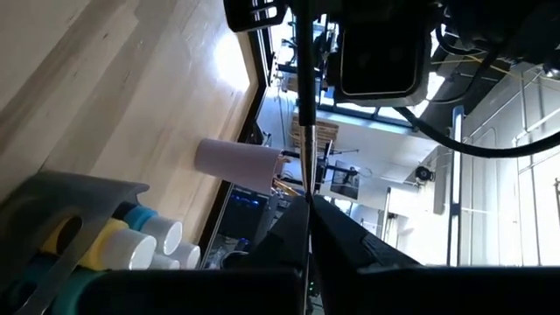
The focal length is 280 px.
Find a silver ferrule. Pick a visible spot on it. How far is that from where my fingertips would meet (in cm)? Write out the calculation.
Where the fingertips would meet: pixel (313, 205), depth ~ 10.9 cm
Silver ferrule: pixel (308, 141), depth ~ 9.6 cm
Ahead = object depth - fingertip depth = 9.6 - 10.9 = -1.3 cm
Right of the fingertips ~ -0.3 cm
Down from the fingertips ~ -2.4 cm
Total distance = sqrt(ahead**2 + right**2 + down**2) = sqrt((-1.3)**2 + (-0.3)**2 + (-2.4)**2) = 2.7 cm
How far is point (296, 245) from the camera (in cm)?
6.6
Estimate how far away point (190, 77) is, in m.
0.380
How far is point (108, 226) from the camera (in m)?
0.183
